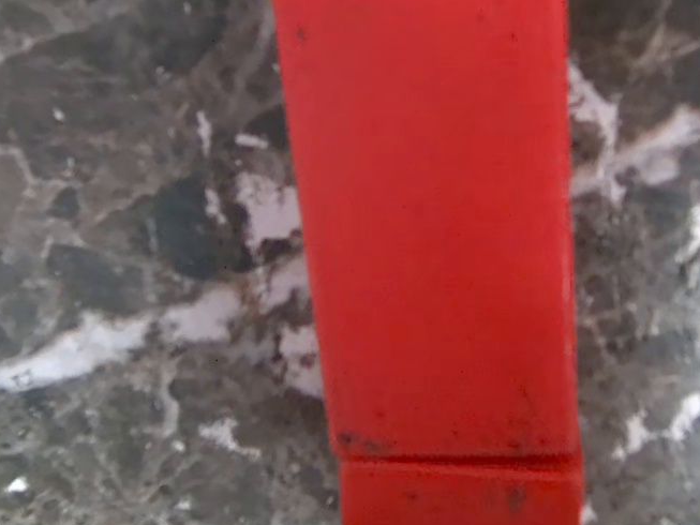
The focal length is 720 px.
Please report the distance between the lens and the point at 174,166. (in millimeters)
98 mm or so.

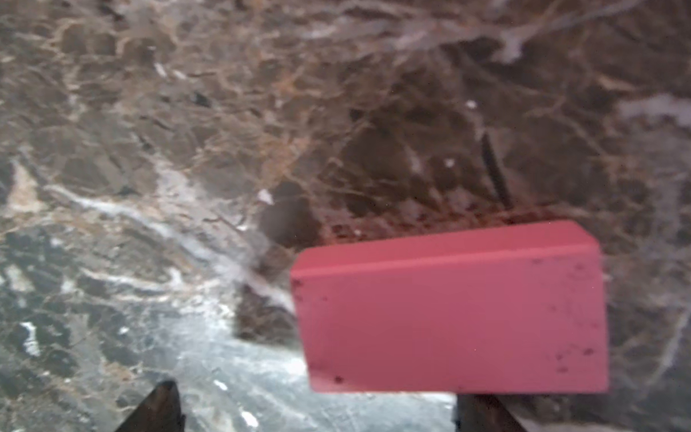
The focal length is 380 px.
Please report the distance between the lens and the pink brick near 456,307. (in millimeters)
80 mm or so.

